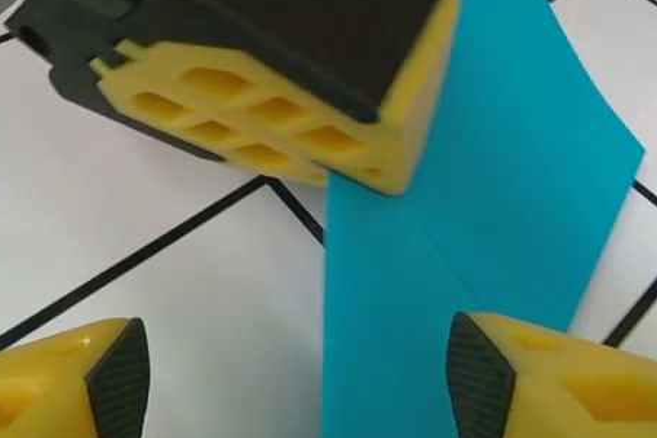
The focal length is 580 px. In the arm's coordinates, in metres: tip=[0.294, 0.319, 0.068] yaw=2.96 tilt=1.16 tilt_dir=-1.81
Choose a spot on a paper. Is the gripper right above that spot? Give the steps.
Paper: at (499, 227)
Going straight down, the gripper lands at: (270, 431)
Error right in the picture ~ 0.066 m
Error up in the picture ~ 0.053 m
Picture right, in the arm's axes = (cos(yaw), sin(yaw)) = (cos(2.96), sin(2.96)) = (-0.984, 0.181)
Picture up, in the arm's axes = (-sin(yaw), cos(yaw)) = (-0.181, -0.984)
Move = error right * picture right + error up * picture up = 0.066 * (-0.984, 0.181) + 0.053 * (-0.181, -0.984) = (-0.075, -0.040) m
Goal = tip + move = (0.294, 0.319) + (-0.075, -0.040) = (0.219, 0.279) m
Distance to move = sqrt((-0.075)**2 + (-0.040)**2) = 0.085 m
Lined up (within 0.02 m)? 0.085 >= 0.02, so no
